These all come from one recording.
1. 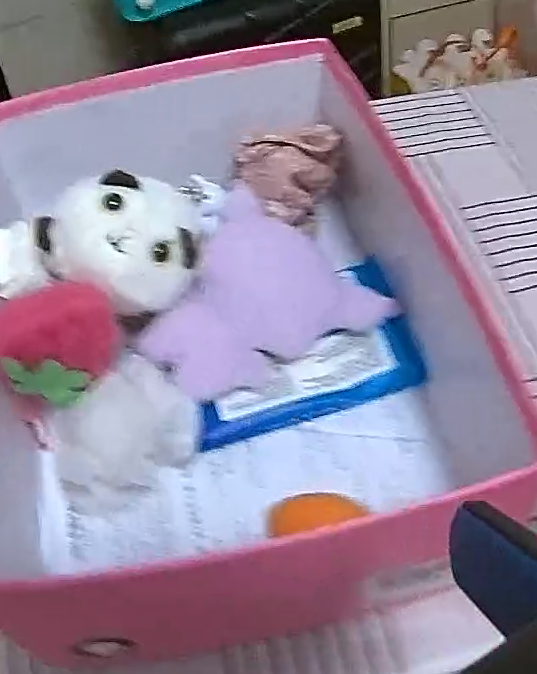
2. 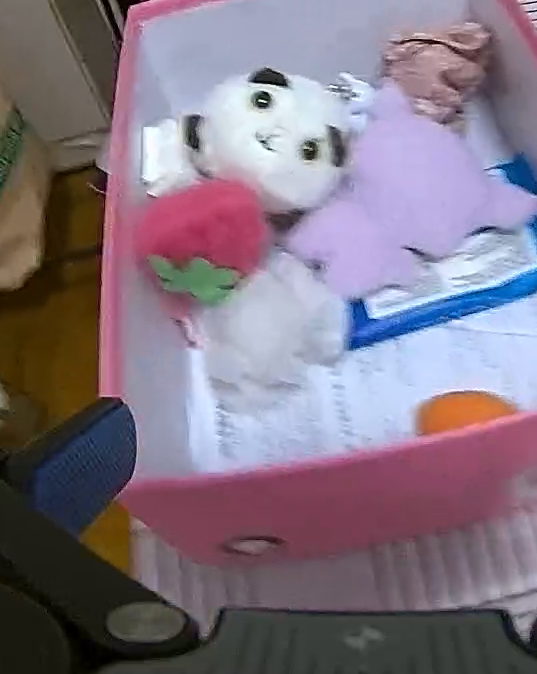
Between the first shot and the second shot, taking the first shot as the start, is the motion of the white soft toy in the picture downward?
no
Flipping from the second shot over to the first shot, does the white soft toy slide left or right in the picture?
left
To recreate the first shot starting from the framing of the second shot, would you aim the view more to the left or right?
right
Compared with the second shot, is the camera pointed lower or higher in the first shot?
higher
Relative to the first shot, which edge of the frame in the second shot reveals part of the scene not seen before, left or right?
left
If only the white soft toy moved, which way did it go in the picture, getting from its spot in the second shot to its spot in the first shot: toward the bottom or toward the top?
toward the bottom
